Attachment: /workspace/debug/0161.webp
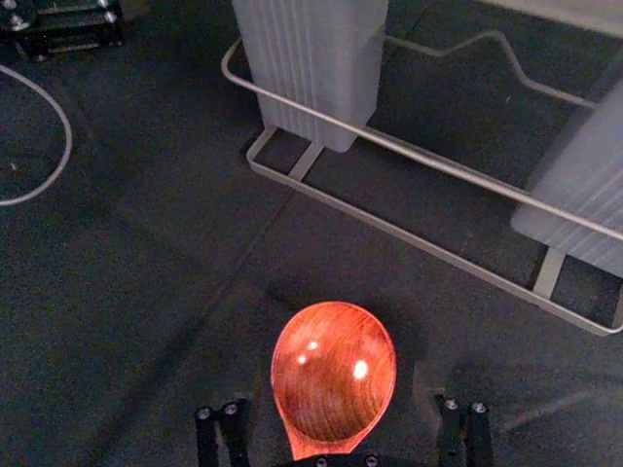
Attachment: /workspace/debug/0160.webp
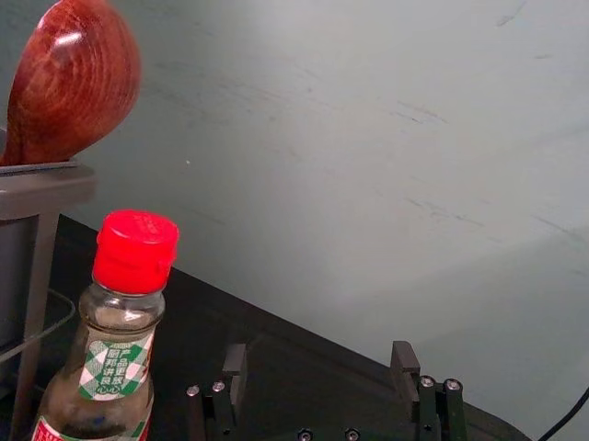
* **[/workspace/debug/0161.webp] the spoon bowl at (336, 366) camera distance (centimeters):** 19.4
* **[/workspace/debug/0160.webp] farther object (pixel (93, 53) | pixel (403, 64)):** pixel (403, 64)
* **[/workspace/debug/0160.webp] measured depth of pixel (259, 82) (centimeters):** 64.9
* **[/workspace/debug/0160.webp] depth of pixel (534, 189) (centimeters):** 59.9
